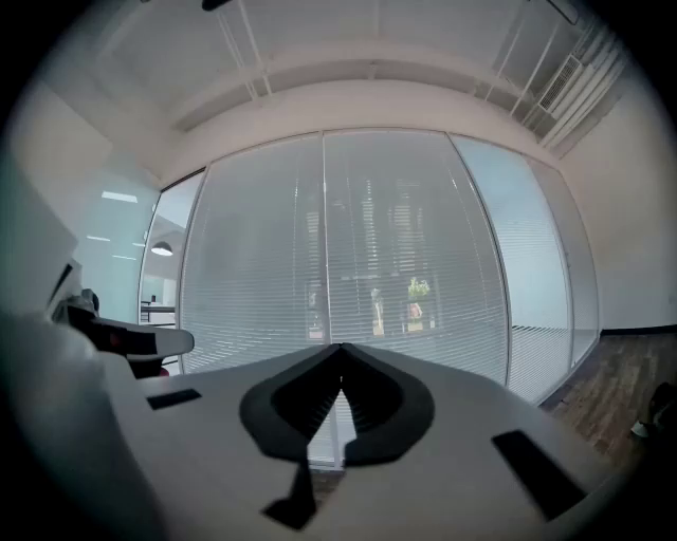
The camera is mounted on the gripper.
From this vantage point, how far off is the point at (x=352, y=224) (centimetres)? Somewhere near 100.3 cm.
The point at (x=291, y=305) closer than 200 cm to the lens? Yes
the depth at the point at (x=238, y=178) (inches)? Close to 46.8 in.
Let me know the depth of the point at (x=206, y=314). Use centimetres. Depth: 94.2 cm.
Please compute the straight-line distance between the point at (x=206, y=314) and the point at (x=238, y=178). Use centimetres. My estimate is 117.9 cm.
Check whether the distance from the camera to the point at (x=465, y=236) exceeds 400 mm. Yes
